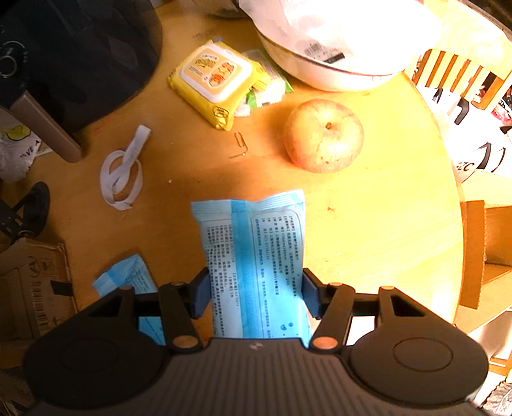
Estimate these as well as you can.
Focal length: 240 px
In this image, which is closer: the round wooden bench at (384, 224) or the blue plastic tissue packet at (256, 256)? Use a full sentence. Depth-wise, of the round wooden bench at (384, 224) and the blue plastic tissue packet at (256, 256), the nearer is the blue plastic tissue packet.
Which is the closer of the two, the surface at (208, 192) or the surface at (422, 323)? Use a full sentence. Of the surface at (422, 323) and the surface at (208, 192), the one nearer the lens is the surface at (422, 323).
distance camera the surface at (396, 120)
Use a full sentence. Seen from the camera, the surface at (396, 120) lies at a depth of 0.259m.
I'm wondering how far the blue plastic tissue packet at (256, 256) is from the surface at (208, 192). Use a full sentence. Taking depth into account, the surface at (208, 192) and the blue plastic tissue packet at (256, 256) are 0.139m apart.
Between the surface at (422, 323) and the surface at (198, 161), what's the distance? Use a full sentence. The straight-line distance between the surface at (422, 323) and the surface at (198, 161) is 0.255m.
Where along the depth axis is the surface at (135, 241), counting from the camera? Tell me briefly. The depth at the surface at (135, 241) is 0.248m.
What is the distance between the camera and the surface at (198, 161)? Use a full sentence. Looking through the camera, the surface at (198, 161) is about 0.261m away.
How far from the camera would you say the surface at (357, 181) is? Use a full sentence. From where the picture was taken, the surface at (357, 181) is about 0.247m away.
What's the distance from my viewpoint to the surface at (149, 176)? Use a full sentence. Relative to the camera, the surface at (149, 176) sits at a depth of 0.261m.
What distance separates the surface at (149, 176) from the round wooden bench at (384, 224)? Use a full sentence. A string stretched from the surface at (149, 176) to the round wooden bench at (384, 224) would measure 0.276m.
